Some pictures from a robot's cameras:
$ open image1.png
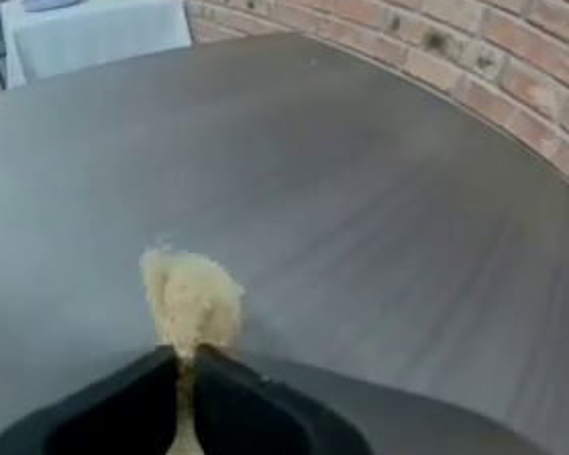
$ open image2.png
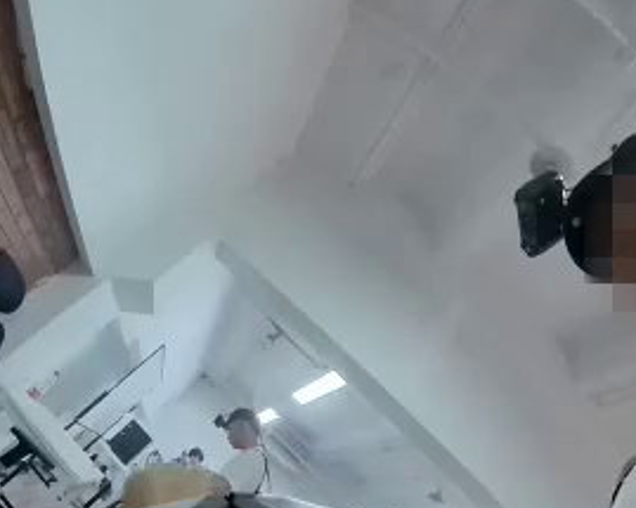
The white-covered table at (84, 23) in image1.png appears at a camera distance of 665 mm.
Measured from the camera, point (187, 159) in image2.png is 1589 mm away.
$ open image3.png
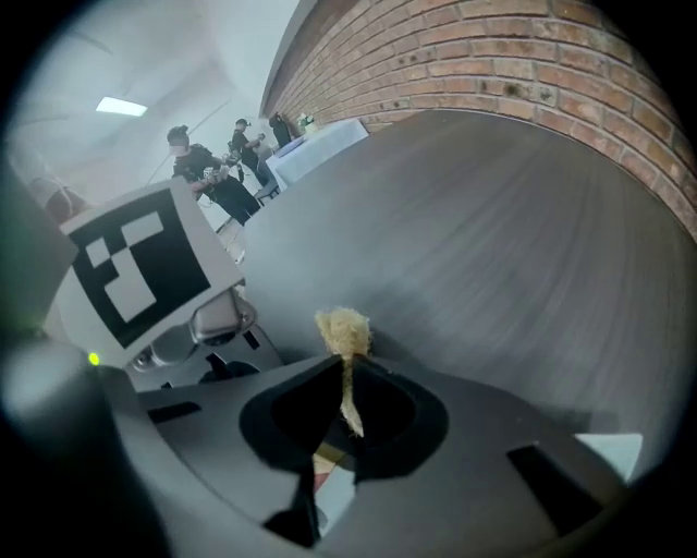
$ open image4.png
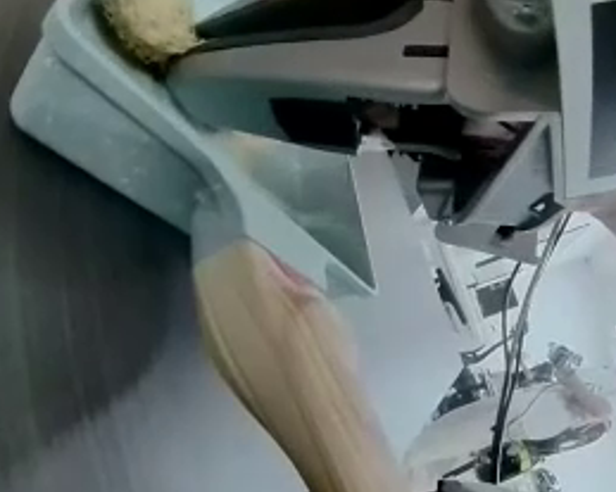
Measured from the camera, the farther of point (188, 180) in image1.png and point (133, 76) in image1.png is point (133, 76) in image1.png.
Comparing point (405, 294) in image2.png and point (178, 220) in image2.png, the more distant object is point (405, 294) in image2.png.
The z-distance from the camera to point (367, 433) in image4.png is 69 mm.
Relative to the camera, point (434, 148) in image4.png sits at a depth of 113 mm.
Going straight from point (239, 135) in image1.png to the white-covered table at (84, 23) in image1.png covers 793 mm.
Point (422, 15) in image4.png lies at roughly 102 mm from the camera.
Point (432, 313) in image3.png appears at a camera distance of 129 mm.
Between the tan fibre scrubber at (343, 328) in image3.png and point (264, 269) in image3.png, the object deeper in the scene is point (264, 269) in image3.png.
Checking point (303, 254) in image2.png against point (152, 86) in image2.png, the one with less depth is point (152, 86) in image2.png.
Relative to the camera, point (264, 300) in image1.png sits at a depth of 212 mm.
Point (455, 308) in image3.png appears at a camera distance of 122 mm.
